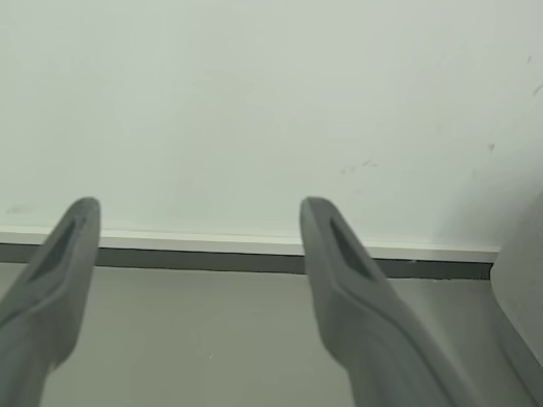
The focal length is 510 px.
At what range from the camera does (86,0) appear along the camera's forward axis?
551mm

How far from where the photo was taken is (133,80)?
61.3 centimetres

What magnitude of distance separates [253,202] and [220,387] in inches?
10.47

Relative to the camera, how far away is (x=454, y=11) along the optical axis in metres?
0.644

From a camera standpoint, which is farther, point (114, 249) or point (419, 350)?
point (114, 249)

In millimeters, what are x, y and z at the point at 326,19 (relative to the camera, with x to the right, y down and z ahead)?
(67, -227, 620)

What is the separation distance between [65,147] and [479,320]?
2.233 feet

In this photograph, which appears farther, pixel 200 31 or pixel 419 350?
pixel 200 31

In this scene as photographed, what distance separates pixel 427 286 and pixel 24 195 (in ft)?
2.158

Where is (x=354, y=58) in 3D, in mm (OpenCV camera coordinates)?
(106, -186, 653)

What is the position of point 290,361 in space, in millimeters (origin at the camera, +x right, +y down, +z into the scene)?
(26, 220, 703)

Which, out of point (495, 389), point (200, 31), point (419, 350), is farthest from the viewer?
point (495, 389)

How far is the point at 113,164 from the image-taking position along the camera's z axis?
0.670m

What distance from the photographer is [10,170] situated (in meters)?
0.645

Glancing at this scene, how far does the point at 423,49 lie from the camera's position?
66.5cm

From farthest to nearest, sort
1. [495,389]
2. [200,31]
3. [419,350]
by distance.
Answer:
[495,389] → [200,31] → [419,350]

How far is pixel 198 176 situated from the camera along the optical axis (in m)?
0.706

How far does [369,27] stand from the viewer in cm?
63.5

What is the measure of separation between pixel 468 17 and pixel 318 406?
0.528 m

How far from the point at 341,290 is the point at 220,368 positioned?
61.4 cm

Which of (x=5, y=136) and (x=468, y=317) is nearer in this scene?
(x=5, y=136)

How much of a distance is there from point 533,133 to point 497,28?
0.179 metres

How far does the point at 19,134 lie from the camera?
2.034 ft
